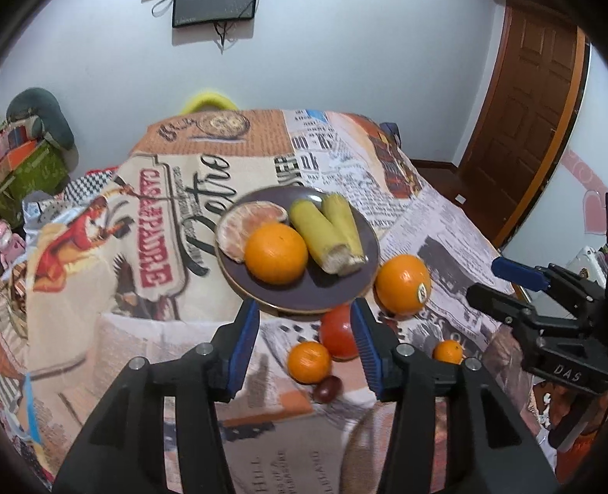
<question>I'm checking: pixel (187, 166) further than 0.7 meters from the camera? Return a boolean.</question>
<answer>False</answer>
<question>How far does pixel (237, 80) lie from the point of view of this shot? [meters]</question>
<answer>That's 0.971 meters.</answer>
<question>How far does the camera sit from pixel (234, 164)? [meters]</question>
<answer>Roughly 0.404 meters.</answer>
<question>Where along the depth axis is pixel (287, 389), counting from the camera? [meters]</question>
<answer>0.176 meters or so.</answer>
